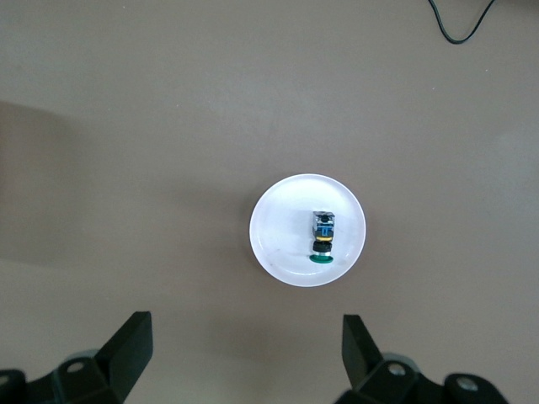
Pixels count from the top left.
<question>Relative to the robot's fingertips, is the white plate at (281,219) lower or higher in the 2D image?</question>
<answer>higher</answer>
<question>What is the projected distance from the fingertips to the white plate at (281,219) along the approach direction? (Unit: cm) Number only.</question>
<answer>37</answer>
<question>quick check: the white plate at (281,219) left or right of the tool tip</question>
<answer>right</answer>
